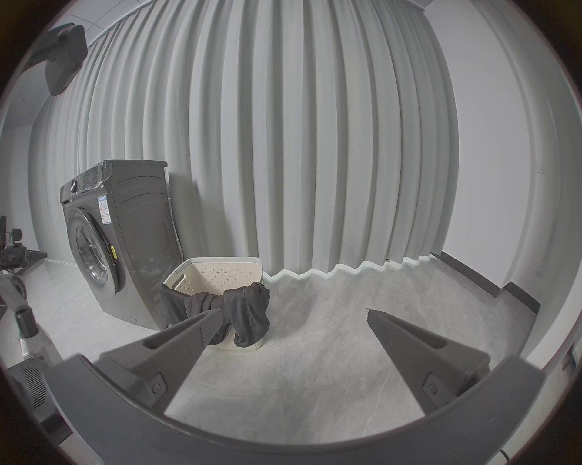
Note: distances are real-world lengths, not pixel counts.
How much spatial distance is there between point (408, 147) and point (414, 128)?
0.166 meters

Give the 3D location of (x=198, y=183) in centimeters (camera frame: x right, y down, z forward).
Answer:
(-57.2, -30.1, 86.4)

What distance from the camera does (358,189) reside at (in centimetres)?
99.1

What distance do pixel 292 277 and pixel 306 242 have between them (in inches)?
11.34

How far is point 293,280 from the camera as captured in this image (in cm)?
110.1

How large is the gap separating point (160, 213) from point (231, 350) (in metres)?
0.761

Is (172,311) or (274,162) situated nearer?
(172,311)

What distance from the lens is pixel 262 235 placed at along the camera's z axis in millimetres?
1035

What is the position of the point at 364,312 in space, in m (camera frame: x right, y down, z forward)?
(0.406, 0.450, 0.776)

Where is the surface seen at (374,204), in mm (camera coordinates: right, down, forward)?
(607, -203, 1060)

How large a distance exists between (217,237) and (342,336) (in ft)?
3.101

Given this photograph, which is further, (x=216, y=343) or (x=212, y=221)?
(x=212, y=221)

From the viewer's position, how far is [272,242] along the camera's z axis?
1.021m

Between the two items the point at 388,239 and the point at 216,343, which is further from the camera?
the point at 388,239

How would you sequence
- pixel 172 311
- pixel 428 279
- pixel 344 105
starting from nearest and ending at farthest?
pixel 172 311
pixel 344 105
pixel 428 279

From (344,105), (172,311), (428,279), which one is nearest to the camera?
(172,311)

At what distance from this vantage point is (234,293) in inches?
17.80

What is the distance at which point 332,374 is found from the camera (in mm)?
475

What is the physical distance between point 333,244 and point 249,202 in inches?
24.72

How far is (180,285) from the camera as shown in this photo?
580 mm

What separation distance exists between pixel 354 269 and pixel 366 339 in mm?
630

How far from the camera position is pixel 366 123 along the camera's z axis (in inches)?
32.60

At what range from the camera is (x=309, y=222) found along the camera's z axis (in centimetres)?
103.8
